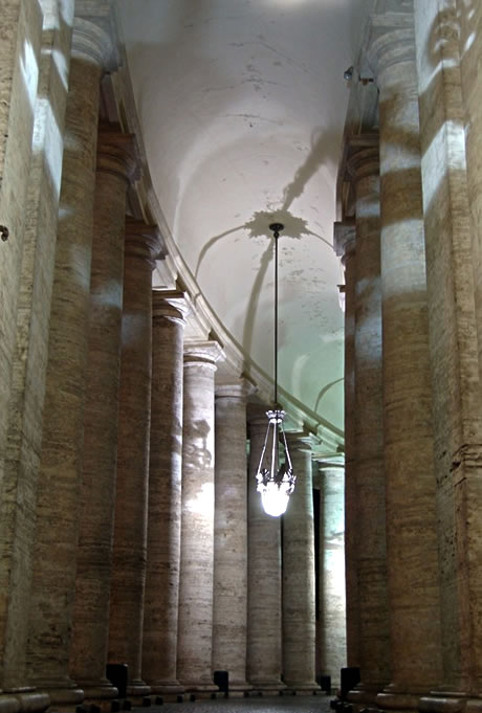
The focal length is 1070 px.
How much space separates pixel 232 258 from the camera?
2417 centimetres

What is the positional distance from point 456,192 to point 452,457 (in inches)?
77.2

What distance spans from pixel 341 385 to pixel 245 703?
14.2 meters

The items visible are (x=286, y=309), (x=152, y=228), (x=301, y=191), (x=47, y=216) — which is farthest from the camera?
(x=286, y=309)

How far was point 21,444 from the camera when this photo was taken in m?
7.45

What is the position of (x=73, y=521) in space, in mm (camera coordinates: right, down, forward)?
(-1587, 1572, 10117)

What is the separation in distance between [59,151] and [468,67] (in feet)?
11.0

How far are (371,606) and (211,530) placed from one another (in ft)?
29.1

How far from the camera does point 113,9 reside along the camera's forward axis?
40.3 ft

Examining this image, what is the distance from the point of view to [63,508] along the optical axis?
32.9 feet

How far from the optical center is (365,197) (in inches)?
580

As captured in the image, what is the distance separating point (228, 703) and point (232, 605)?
172 inches

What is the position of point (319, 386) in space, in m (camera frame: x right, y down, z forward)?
(2.32, 0.90, 31.73)

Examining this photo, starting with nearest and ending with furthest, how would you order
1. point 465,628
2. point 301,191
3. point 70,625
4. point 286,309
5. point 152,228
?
point 465,628 < point 70,625 < point 152,228 < point 301,191 < point 286,309

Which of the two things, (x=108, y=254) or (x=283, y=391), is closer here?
(x=108, y=254)

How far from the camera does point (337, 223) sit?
664 inches

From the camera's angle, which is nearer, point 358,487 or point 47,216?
point 47,216

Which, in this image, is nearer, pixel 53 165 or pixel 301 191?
pixel 53 165

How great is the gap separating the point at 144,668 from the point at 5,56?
13.0 metres

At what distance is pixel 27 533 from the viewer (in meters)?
7.63

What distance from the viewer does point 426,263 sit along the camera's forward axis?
8.54 meters

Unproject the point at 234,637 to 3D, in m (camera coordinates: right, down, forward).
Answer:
(-0.15, 6.14, 23.30)

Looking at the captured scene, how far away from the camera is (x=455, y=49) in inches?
326
